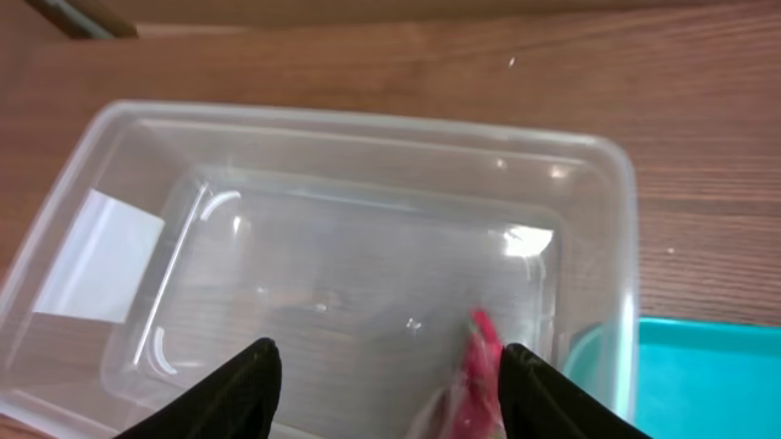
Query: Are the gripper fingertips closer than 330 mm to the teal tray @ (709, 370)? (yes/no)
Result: yes
